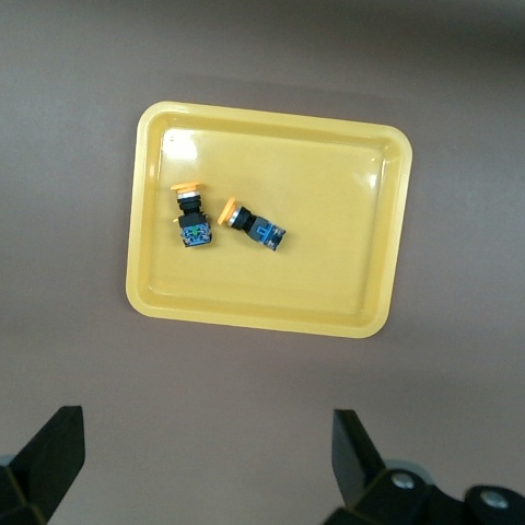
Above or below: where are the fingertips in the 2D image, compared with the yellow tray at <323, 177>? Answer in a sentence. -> In the 2D image, the fingertips are below the yellow tray at <323, 177>.
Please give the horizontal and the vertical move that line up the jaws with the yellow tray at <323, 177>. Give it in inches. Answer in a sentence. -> The move is 4.8 in right and 5.0 in up.
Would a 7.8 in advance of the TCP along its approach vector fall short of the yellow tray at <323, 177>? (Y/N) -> Y
